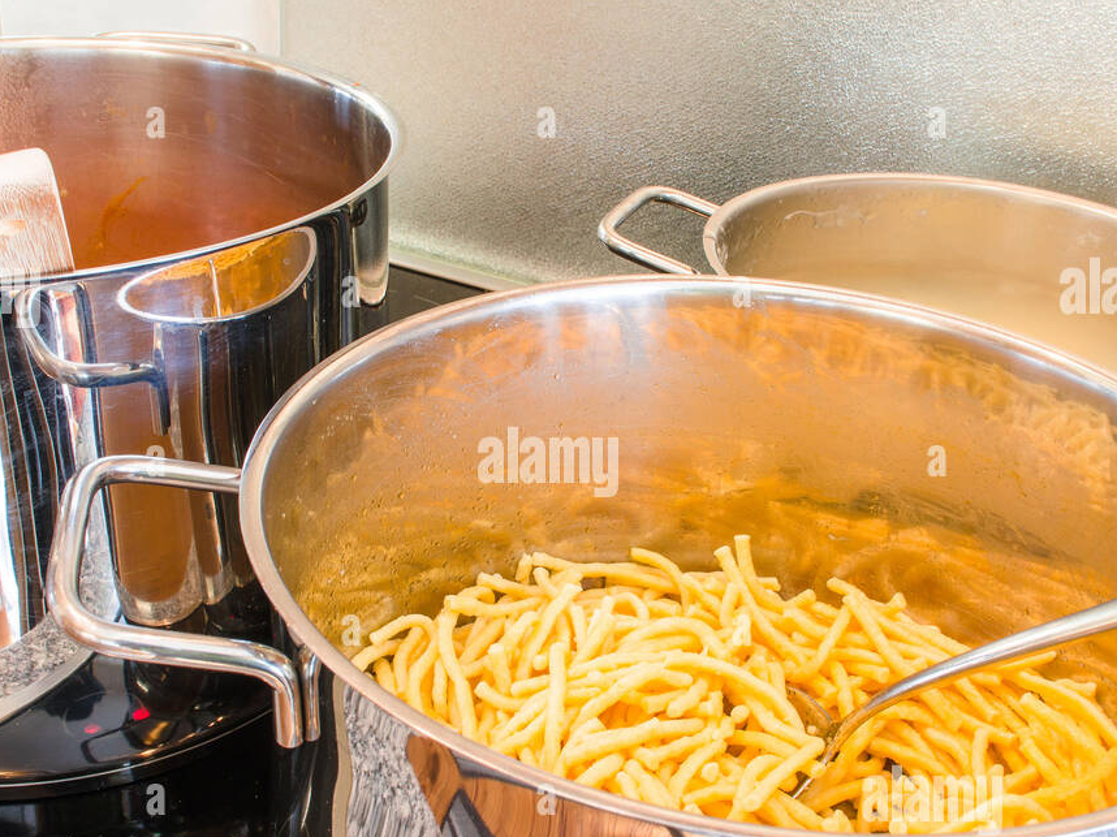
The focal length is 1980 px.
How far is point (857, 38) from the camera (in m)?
0.771
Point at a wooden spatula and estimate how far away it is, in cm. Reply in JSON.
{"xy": [5, 215], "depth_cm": 65.8}
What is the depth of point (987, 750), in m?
0.603
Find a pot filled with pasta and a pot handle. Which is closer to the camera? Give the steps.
Pot filled with pasta: pixel (689, 644), depth ≈ 63.2 cm
Pot handle: pixel (142, 634), depth ≈ 48.3 cm
Comparison: 48.3 < 63.2
Closer: pot handle
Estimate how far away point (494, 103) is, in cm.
87.4
